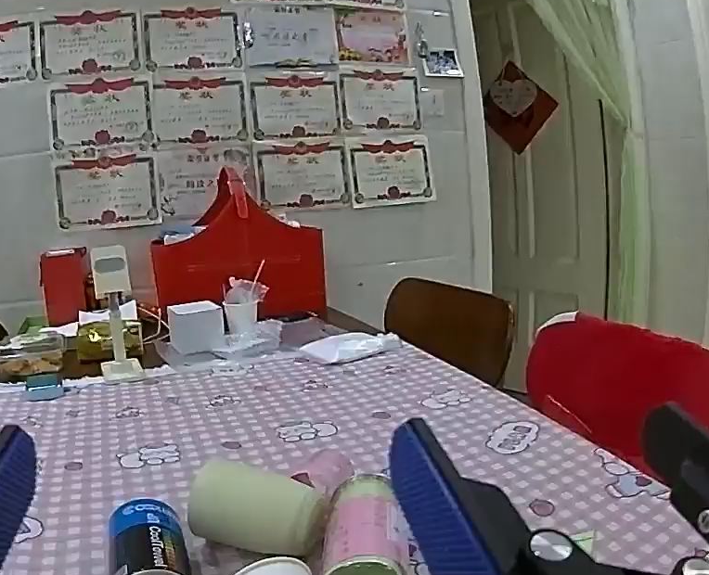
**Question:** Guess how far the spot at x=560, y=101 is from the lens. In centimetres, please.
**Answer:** 235.6

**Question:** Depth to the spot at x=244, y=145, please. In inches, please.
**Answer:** 59.5

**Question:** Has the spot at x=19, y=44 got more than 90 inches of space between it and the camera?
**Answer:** No.

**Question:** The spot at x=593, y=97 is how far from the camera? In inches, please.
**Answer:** 88.8

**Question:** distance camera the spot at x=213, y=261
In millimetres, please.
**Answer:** 1312

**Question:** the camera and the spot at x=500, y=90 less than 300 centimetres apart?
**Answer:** Yes.

